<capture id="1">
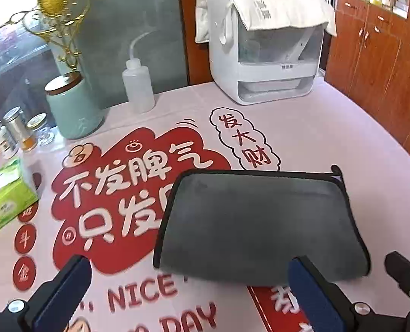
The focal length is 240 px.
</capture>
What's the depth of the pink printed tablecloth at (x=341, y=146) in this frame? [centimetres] 44.3
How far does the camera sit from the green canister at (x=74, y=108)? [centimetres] 43.4
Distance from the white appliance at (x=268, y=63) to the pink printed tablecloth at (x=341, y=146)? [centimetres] 23.3
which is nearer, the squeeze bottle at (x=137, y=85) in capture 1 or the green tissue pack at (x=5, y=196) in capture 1 green tissue pack
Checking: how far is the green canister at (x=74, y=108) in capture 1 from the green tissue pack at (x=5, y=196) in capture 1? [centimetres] 23.1
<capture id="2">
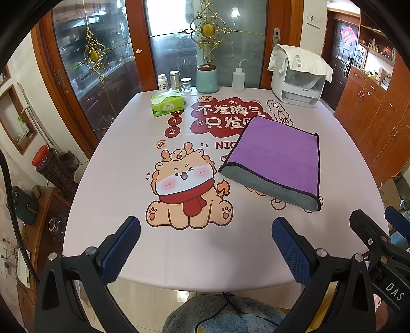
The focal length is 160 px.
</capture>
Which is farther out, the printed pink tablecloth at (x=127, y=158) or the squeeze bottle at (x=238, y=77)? squeeze bottle
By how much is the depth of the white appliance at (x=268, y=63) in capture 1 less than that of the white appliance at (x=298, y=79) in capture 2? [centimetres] 9.9
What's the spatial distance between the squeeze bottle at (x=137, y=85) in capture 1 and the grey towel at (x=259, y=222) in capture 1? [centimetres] 38.7
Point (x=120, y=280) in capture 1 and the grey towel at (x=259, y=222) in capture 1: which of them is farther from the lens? grey towel at (x=259, y=222) in capture 1
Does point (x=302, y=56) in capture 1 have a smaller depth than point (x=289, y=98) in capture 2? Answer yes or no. Yes.
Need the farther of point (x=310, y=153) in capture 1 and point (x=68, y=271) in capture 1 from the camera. point (x=310, y=153) in capture 1
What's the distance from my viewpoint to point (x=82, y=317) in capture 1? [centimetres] 22.8
